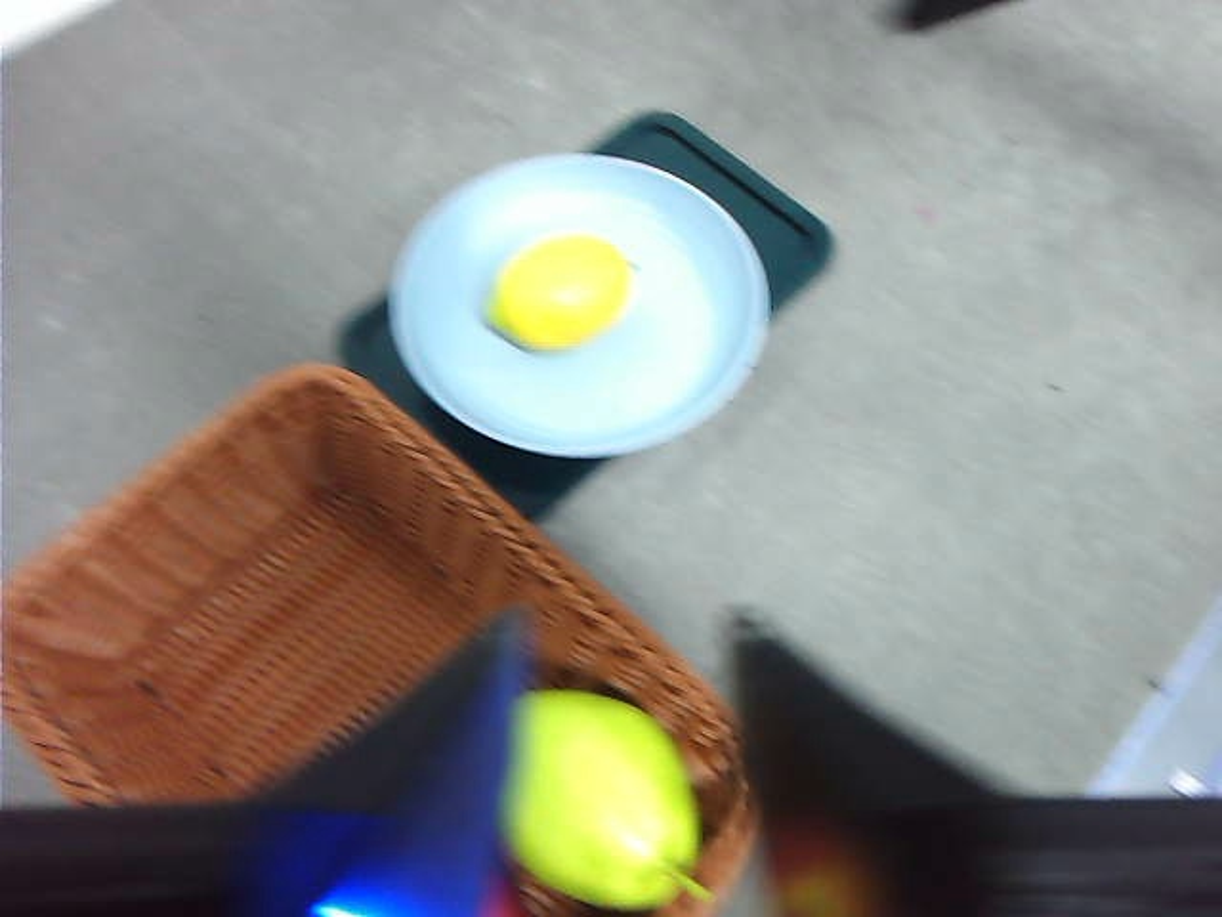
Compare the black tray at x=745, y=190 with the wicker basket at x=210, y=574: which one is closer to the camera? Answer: the wicker basket
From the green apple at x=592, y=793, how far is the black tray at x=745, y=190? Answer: approx. 379 mm
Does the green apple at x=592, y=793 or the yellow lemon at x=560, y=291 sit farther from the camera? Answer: the yellow lemon
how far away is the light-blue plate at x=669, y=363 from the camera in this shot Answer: approx. 481 mm
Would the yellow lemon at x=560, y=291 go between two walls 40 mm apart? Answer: no
